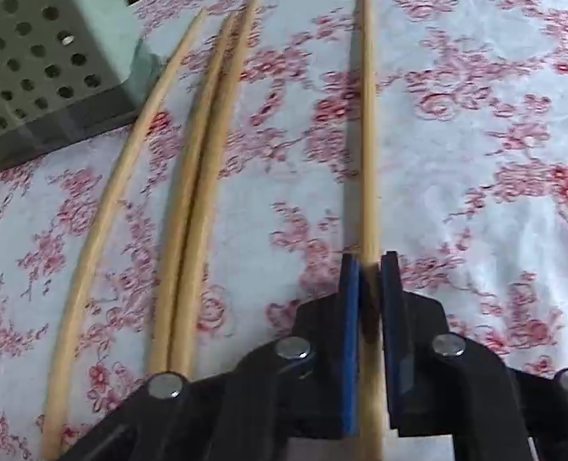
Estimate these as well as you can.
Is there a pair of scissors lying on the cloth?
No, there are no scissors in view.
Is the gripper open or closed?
Nearly closed, around a stick
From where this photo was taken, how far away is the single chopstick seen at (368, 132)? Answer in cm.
15.8
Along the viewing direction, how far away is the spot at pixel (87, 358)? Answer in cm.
14.1
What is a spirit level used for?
A spirit level is used to check whether a surface is perfectly horizontal or vertical.
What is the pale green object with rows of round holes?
It looks like a plastic container or basket with holes in its side, only partly in view.
